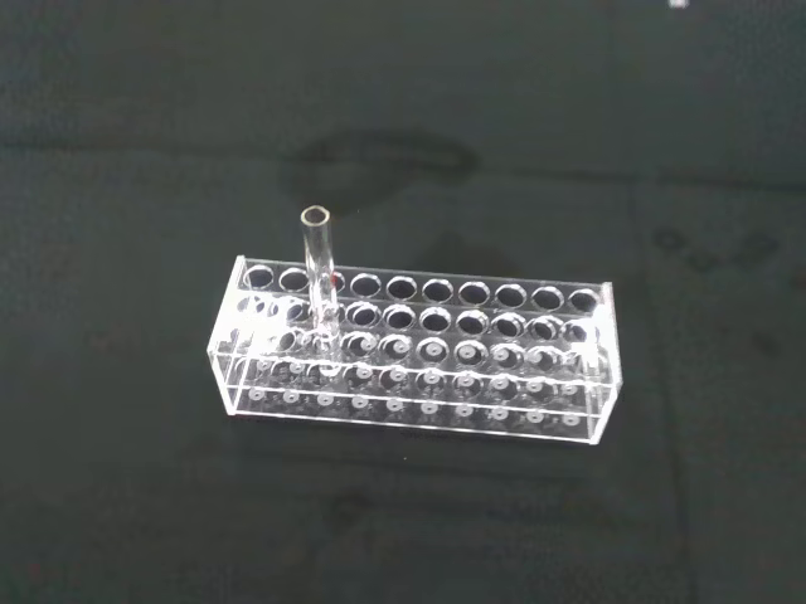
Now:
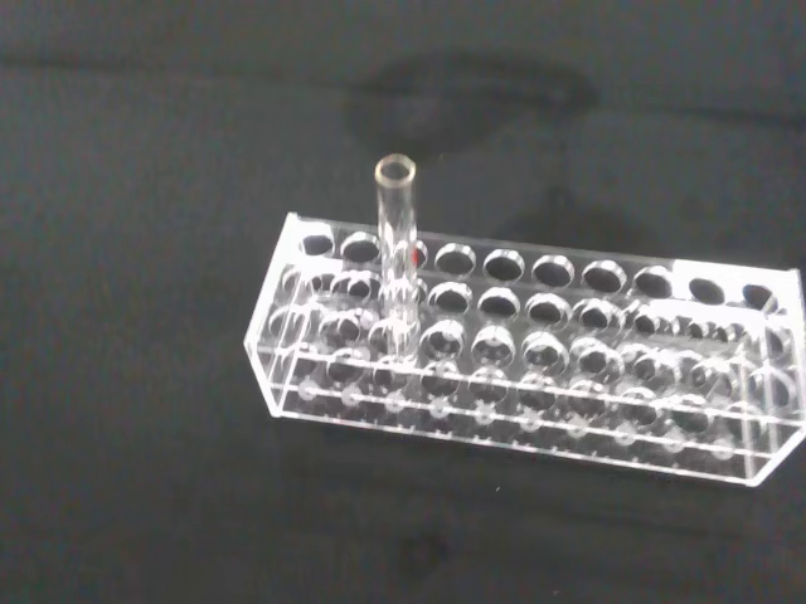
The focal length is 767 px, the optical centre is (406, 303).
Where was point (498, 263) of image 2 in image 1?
[397, 285]
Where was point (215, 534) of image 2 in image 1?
[186, 502]
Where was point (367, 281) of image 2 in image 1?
[300, 304]
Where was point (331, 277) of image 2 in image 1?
[272, 301]
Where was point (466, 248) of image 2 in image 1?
[374, 276]
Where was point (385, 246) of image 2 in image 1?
[312, 274]
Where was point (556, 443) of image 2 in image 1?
[448, 420]
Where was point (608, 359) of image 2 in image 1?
[483, 354]
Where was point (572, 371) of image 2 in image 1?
[457, 365]
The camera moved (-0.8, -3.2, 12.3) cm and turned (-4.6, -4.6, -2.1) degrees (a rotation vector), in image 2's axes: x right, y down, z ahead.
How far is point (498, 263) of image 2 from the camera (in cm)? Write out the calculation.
Same point in image 1: (397, 285)
Lens distortion: small
With the camera's turn undone = (397, 285) rotated by (4.6, 4.6, 2.1) degrees = (461, 224)
Disparity in y = 224 - 263 = -39 px
Pixels from centre = 224 - 303 = -79 px
Depth = (focal length · move down - pixels from centre · move ahead) / disparity = (767 · (-3.2) - (-79) · 12.3) / (-39) = (-2454.4 - (-971.7)) / (-39) = -1482.7 / (-39) = 38.0 cm
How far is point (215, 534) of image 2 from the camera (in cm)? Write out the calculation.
Same point in image 1: (186, 502)
Lens distortion: small
With the camera's turn undone = (186, 502) rotated by (4.6, 4.6, 2.1) degrees = (249, 428)
Disparity in y = 428 - 534 = -106 px
Pixels from centre = 428 - 303 = 125 px
Depth = (focal length · move down - pixels from centre · move ahead) / disparity = (767 · (-3.2) - 125 · 12.3) / (-106) = (-2454.4 - 1537.5) / (-106) = -3991.9 / (-106) = 37.7 cm
